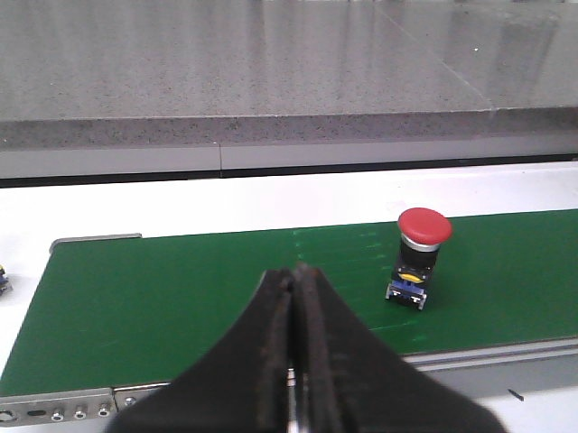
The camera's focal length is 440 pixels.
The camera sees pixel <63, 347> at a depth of 31.6 centimeters.
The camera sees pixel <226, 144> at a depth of 58.9 centimeters.
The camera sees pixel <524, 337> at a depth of 33.3 centimeters.
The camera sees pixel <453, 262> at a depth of 39.6 centimeters.
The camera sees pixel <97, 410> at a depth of 29.1 centimeters.
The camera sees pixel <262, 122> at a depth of 56.9 centimeters.
